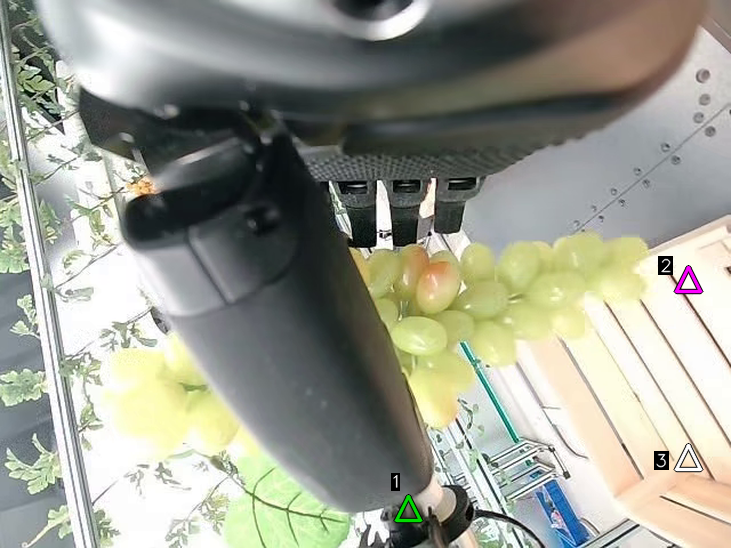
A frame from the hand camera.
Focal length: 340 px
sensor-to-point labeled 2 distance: 0.428 m.
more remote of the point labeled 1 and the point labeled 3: The point labeled 3.
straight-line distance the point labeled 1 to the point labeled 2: 0.461 m.
